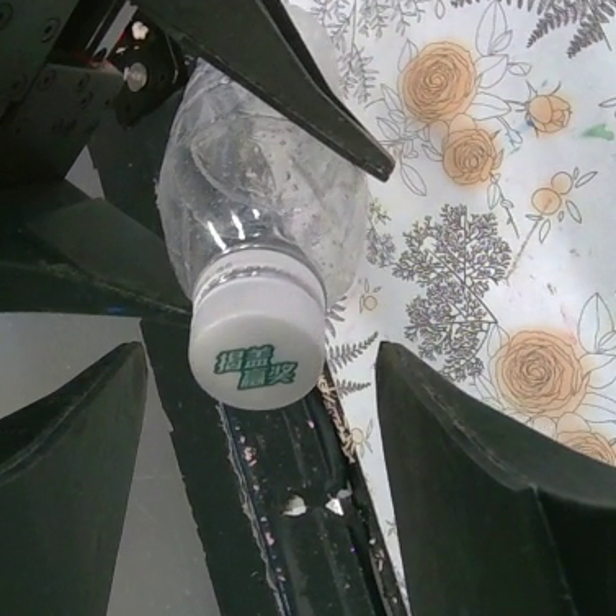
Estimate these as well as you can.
Q1. If pixel rows were numbered from the bottom of the photo upward, which of the label seen at (257, 365) or the bottle seen at (263, 209) would sit on a higher-numbered row?
A1. the bottle

Q2. Which is nearer to bumping into the bottom border of the picture: the label seen at (257, 365) or the bottle seen at (263, 209)?
A2. the label

